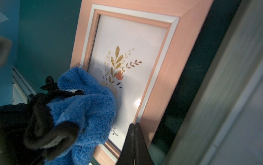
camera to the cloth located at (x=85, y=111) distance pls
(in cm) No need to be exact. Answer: 9 centimetres
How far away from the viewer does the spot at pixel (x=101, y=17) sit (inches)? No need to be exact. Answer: 5 inches
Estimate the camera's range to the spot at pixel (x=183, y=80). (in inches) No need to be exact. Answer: 3 inches
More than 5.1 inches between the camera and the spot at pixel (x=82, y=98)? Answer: No
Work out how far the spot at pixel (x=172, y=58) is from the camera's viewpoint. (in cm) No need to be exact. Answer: 8 centimetres
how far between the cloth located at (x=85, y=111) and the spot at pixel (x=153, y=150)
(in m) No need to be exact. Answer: 0.08 metres
